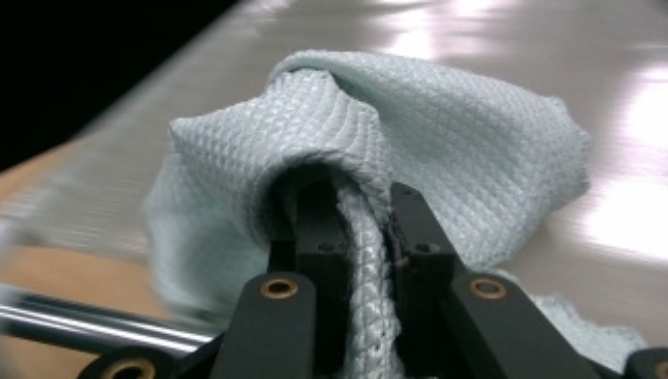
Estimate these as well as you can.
What depth does the camera see the spot at x=54, y=199 at? Reply in plain English.
Answer:
The spot at x=54, y=199 sits 42.1 cm from the camera.
From where the camera is, is the spot at x=286, y=282 the more distant one compared to the spot at x=542, y=264?
Answer:
no
Estimate how far from the lens the spot at x=418, y=282 is. Reply in plain English.
Answer:
In camera coordinates, the spot at x=418, y=282 has a depth of 7.5 cm.
What's the range from the camera to the spot at x=96, y=139? Reply in plain English.
Answer:
The depth of the spot at x=96, y=139 is 50.4 cm.
If I drew a straight line from the spot at x=542, y=264 to the spot at x=325, y=286, how long would it be? Reply in plain English.
Answer:
As the crow flies, the spot at x=542, y=264 to the spot at x=325, y=286 is 34.6 cm.
Guess how far the spot at x=325, y=286 is from the lens. Reply in plain English.
Answer:
The distance between the lens and the spot at x=325, y=286 is 7.5 cm.
